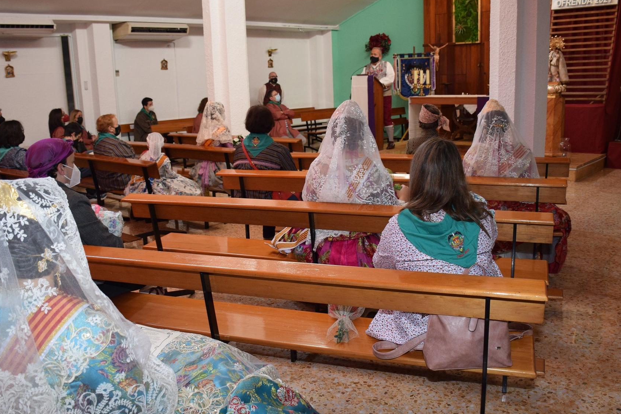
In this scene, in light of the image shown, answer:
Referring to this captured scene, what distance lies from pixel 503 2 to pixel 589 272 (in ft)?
8.93

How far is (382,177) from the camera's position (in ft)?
10.5

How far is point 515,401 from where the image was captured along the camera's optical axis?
2.46 m

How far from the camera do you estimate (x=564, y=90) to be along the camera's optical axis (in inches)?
290

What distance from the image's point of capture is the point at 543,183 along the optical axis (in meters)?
3.48

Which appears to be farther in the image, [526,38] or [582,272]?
[526,38]

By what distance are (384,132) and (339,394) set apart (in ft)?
29.0

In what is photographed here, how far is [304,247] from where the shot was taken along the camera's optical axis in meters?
3.32

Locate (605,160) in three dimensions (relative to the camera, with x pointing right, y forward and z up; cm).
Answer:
(393, 789, 61)

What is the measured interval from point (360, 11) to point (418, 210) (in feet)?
37.2

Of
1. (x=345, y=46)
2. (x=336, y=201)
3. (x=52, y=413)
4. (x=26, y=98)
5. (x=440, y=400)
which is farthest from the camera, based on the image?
(x=345, y=46)

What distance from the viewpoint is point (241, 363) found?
174 centimetres

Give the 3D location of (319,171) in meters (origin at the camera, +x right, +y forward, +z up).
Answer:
(0.05, 3.29, 0.20)

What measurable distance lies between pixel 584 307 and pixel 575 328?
31 centimetres

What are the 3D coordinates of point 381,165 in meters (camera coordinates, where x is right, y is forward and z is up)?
(0.39, 3.26, 0.23)

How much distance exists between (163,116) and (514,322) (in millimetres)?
9266

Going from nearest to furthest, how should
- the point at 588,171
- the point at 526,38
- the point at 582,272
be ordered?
the point at 582,272 < the point at 526,38 < the point at 588,171

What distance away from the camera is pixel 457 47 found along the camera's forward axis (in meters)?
11.3

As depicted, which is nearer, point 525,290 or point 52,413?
point 52,413

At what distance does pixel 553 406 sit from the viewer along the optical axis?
95.2 inches

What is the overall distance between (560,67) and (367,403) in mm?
6408

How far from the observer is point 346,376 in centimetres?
272
